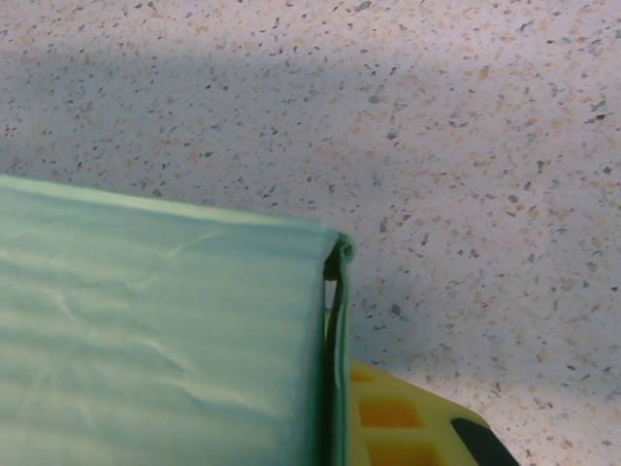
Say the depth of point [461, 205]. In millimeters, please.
About 141 mm
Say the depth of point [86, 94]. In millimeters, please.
About 182 mm
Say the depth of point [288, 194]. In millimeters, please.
About 154 mm
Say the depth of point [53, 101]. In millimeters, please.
About 186 mm
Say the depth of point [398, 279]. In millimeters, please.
About 141 mm
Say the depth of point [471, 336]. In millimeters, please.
About 133 mm
